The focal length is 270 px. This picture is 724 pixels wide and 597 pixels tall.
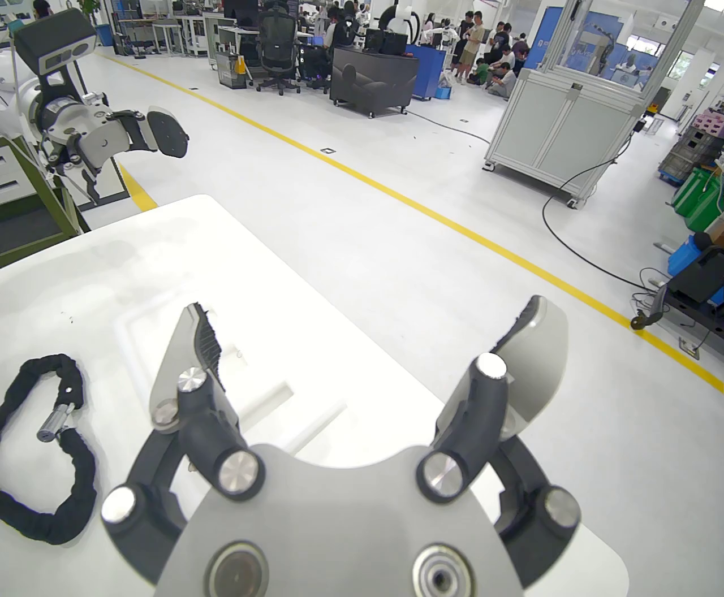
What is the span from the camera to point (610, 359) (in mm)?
1201

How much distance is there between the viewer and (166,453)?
0.075m

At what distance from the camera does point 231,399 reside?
0.337 metres

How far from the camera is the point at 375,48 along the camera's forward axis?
10.166ft

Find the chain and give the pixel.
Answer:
(85, 470)

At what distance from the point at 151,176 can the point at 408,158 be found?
6.978 feet

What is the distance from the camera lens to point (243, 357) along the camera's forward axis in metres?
0.376

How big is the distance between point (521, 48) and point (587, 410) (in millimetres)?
7151

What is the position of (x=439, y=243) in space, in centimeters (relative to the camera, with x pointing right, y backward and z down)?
(55.6, -167.2, -28.8)

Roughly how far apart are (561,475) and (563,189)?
7.915 ft

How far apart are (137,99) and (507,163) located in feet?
13.171

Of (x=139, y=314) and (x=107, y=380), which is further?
(x=139, y=314)

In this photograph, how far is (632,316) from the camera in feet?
4.674

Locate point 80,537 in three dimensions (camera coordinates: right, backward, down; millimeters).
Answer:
(-287, -252, 265)

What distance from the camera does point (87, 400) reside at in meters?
0.344

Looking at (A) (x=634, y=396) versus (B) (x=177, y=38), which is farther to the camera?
(B) (x=177, y=38)

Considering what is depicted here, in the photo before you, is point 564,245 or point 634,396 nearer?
point 634,396

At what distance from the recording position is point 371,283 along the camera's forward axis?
1.364 metres
